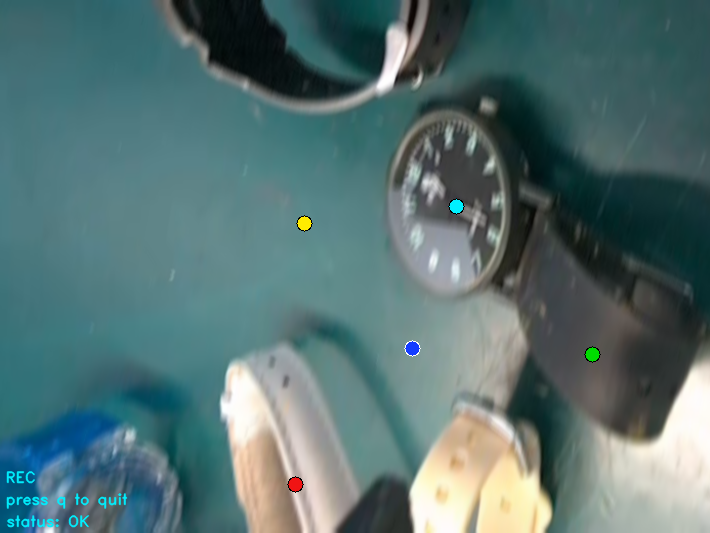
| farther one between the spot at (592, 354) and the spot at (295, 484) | the spot at (295, 484) |
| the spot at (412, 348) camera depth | 7 inches |
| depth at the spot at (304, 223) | 8 inches |
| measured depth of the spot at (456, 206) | 6 inches |
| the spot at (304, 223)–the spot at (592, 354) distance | 4 inches |
